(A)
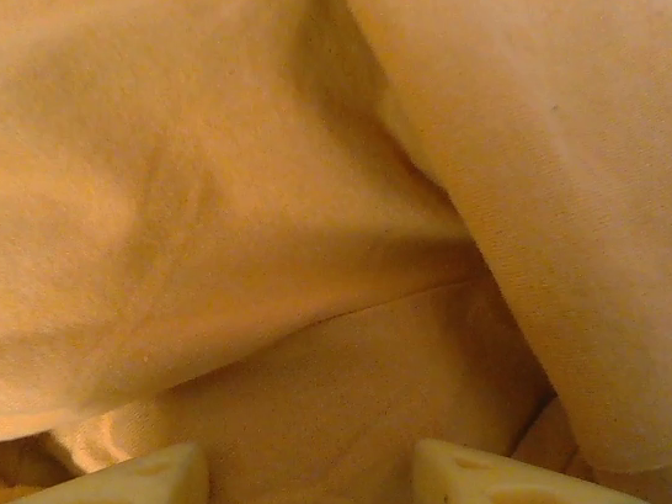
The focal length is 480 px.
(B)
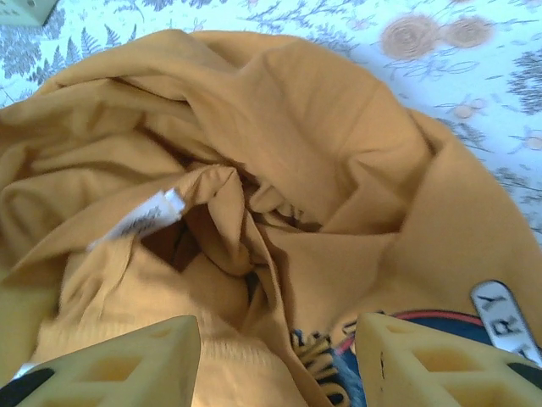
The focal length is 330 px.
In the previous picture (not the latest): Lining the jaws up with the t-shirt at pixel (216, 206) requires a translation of 2 cm left and 5 cm up.
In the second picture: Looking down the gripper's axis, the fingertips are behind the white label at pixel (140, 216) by 7 cm.
